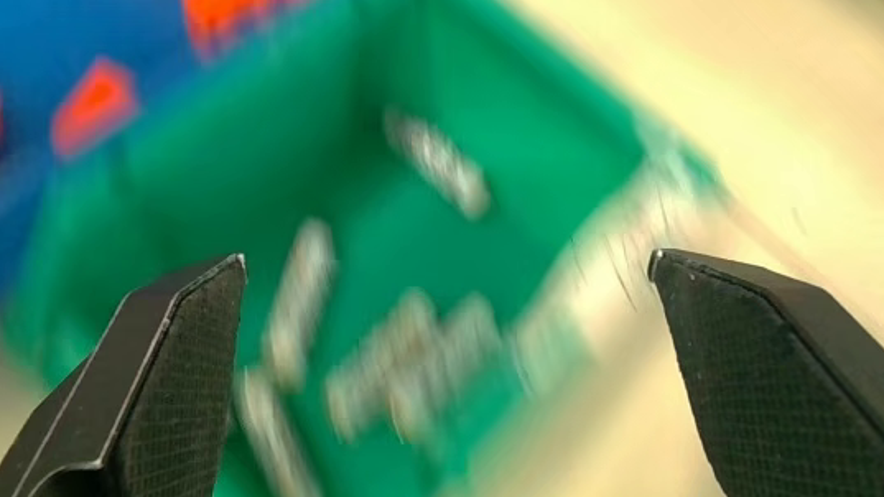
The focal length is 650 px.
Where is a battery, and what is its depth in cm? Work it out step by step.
Position in the image: (272, 438)
Edges: (261, 465), (299, 447)
Apparent size = √((299 - 261)² + (465 - 447)²) = 42 px
Physical size ≈ 1.2 cm
Distance = focal length · physical size / apparent size = 650 · 1.2 / 42 = 18.6 cm
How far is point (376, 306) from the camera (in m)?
0.218
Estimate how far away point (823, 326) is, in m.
0.068
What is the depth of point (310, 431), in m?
0.200
